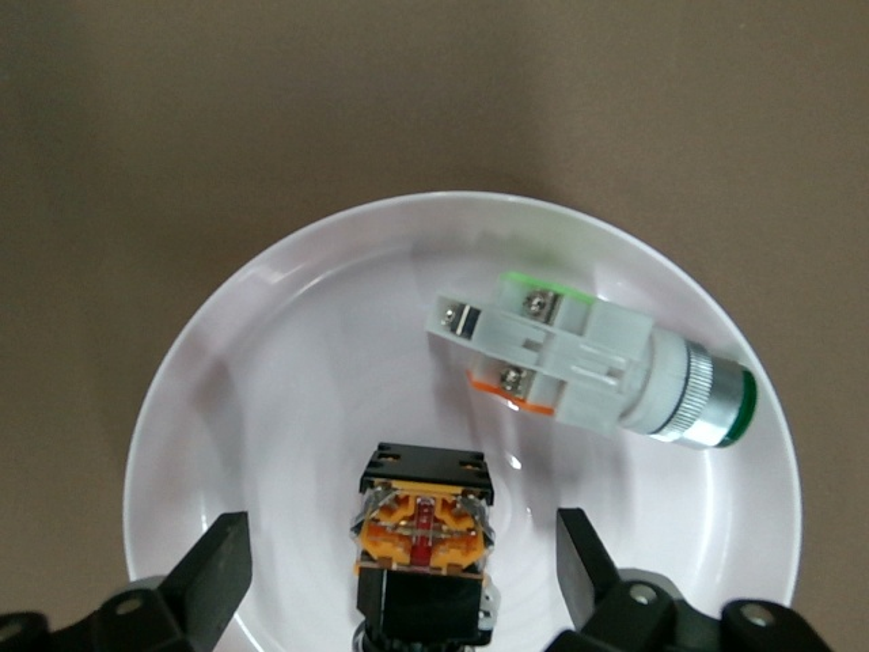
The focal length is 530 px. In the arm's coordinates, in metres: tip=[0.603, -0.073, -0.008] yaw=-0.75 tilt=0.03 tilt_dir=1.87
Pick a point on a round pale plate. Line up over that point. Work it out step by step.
Round pale plate: pixel (308, 363)
Going straight down, the gripper lands at: (403, 519)
Error right in the picture ≈ -0.025 m
Error up in the picture ≈ 0.052 m
Picture right, in the arm's axes = (cos(yaw), sin(yaw)) = (cos(-0.75), sin(-0.75)) = (0.732, -0.682)
Picture up, in the arm's axes = (-sin(yaw), cos(yaw)) = (0.682, 0.732)
Move = error right · picture right + error up · picture up = -0.025 · (0.732, -0.682) + 0.052 · (0.682, 0.732) = (0.017, 0.055) m
Target = tip + move = (0.603, -0.073) + (0.017, 0.055) = (0.620, -0.018) m
Length of the move = √(0.017² + 0.055²) = 0.058 m
Lined up already (within 0.02 m)? 0.058 ≥ 0.02, so no
